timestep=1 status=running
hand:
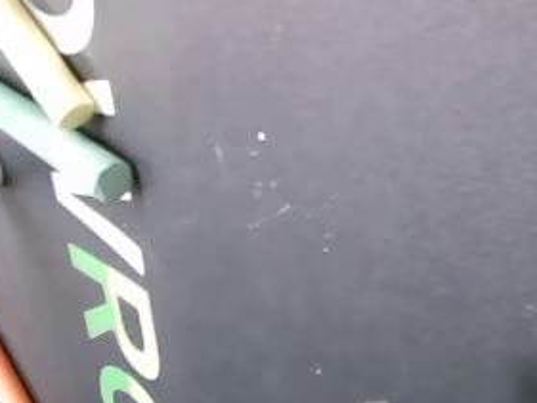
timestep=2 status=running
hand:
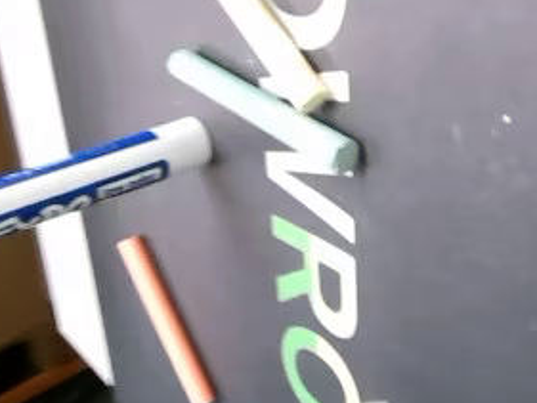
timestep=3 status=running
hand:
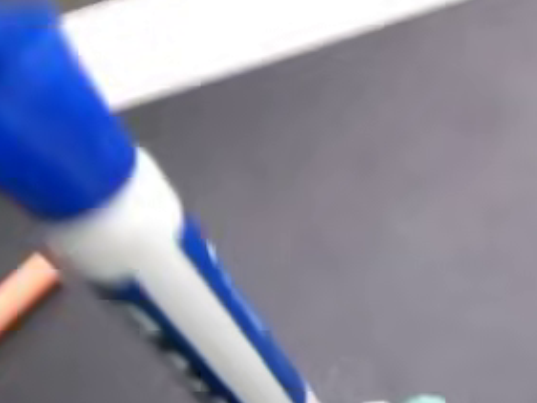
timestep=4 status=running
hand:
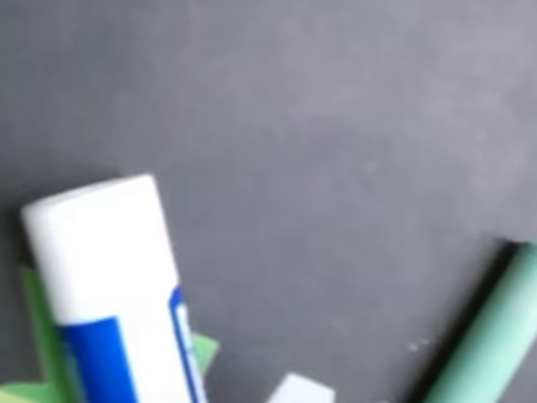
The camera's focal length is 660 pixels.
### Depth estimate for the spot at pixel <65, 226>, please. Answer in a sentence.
The depth of the spot at pixel <65, 226> is 93 millimeters.

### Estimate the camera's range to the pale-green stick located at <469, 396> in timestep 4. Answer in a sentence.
The image puts the pale-green stick located at <469, 396> in timestep 4 at a depth of 114 millimeters.

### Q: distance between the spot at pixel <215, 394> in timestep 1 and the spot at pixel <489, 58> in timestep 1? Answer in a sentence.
The spot at pixel <489, 58> in timestep 1 lies at a distance from the spot at pixel <215, 394> in timestep 1 of about 116 millimeters.

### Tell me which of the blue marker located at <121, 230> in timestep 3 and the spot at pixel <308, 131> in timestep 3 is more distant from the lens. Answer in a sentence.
When the blue marker located at <121, 230> in timestep 3 and the spot at pixel <308, 131> in timestep 3 are compared by camera distance, the farther is the spot at pixel <308, 131> in timestep 3.

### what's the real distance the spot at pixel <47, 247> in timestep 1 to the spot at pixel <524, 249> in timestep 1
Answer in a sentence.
The Euclidean distance from the spot at pixel <47, 247> in timestep 1 to the spot at pixel <524, 249> in timestep 1 measures 160 millimeters.

